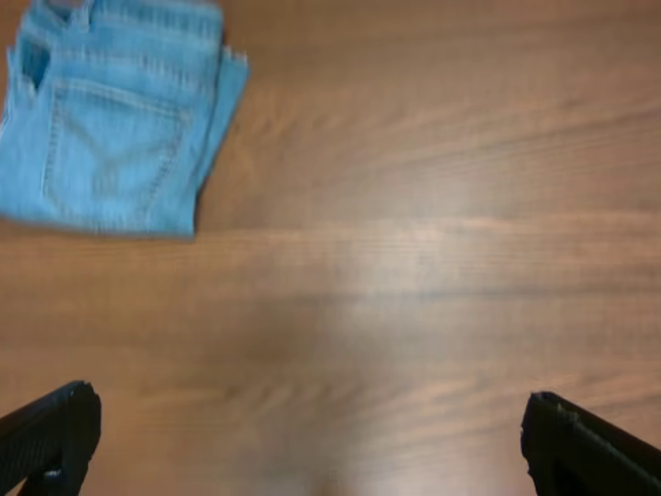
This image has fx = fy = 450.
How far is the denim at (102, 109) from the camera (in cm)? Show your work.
Physical span ≈ 23.6 cm
Endpoints: (7, 91), (224, 134)
Apparent span = √((224 − 7)² + (134 − 91)²) = 221 px
Distance from the camera = focal length × physical span / apparent span = 450 × 23.6 / 221 = 48.1 cm
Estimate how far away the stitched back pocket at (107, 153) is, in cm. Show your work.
Physical span ≈ 13.7 cm
Endpoints: (89, 226), (124, 92)
Apparent span = √((124 − 89)² + (226 − 92)²) = 138 px
Distance from the camera = focal length × physical span / apparent span = 450 × 13.7 / 138 = 44.7 cm
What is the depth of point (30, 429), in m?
0.073
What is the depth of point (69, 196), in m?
0.438
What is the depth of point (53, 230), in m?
0.493
